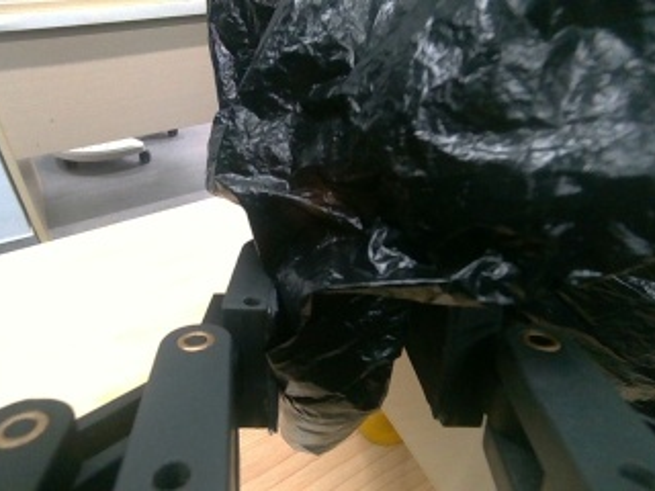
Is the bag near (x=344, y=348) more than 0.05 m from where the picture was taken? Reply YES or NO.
YES.
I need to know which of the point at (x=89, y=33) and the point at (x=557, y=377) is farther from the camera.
The point at (x=89, y=33).
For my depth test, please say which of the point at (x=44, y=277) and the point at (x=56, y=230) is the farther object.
The point at (x=56, y=230).
